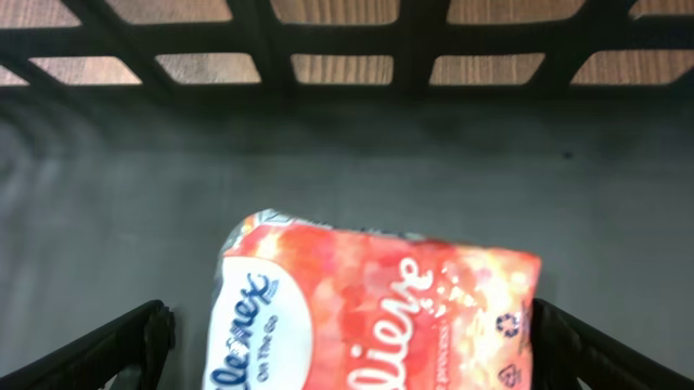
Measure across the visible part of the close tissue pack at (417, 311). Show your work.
True size ≈ 6.9 cm
Edge pixels: (216, 298), (529, 319)
Apparent size = √((529 - 216)² + (319 - 298)²) = 314 px
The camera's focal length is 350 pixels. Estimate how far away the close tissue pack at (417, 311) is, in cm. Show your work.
Depth = focal length × true size / apparent size = 350 × 6.9 / 314 = 7.7 cm
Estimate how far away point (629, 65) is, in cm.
10.6
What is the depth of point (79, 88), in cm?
11.0
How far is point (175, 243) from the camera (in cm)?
11.4
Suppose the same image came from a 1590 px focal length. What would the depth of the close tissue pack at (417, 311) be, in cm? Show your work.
Depth = focal length × true size / apparent size = 1590 × 6.9 / 314 = 34.9 cm
